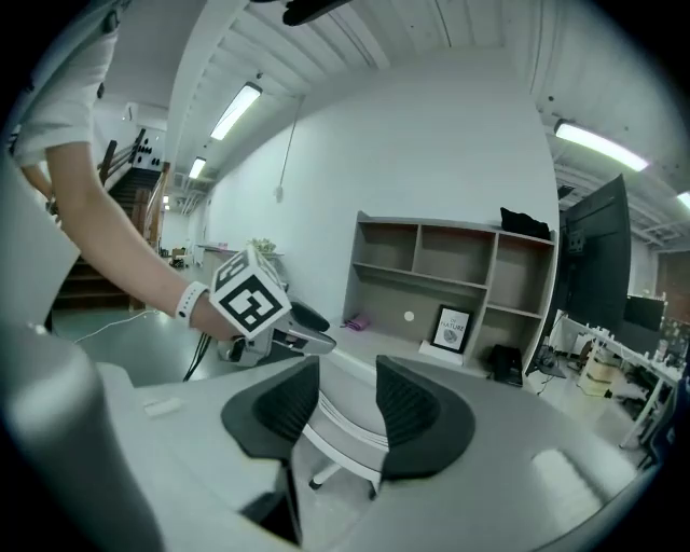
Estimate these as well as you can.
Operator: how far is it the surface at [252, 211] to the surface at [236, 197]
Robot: ~770 millimeters
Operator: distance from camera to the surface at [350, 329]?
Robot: ~815 millimeters
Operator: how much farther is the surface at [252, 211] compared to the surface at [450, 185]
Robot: ~1055 millimeters
